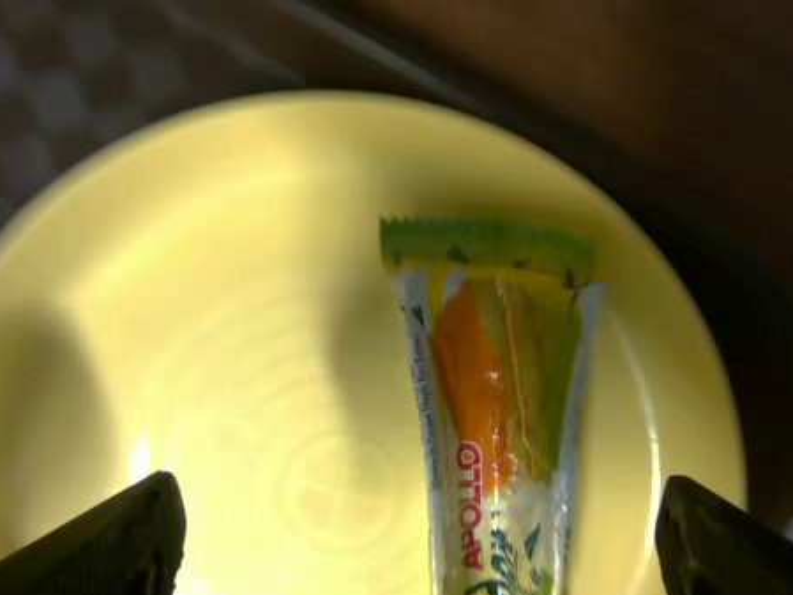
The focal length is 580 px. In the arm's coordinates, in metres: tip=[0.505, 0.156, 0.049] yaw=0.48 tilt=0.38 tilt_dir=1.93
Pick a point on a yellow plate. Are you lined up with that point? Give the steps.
Yellow plate: pixel (168, 336)
Spot straight below the gripper: (404, 441)
Gap right in the image ≈ -0.060 m
Gap up in the image ≈ 0.026 m
Image right, in the arm's axes = (cos(yaw), sin(yaw)) = (cos(0.48), sin(0.48)) = (0.887, 0.462)
Image up, in the arm's axes = (-sin(yaw), cos(yaw)) = (-0.462, 0.887)
Move = gap right · image right + gap up · image up = -0.060 · (0.887, 0.462) + 0.026 · (-0.462, 0.887) = (-0.065, -0.005) m
Goal = tip + move = (0.505, 0.156) + (-0.065, -0.005) = (0.440, 0.151) m
Length of the move = √((-0.065)² + (-0.005)²) = 0.065 m
Lined up (within 0.02 m)? 0.065 ≥ 0.02, so no
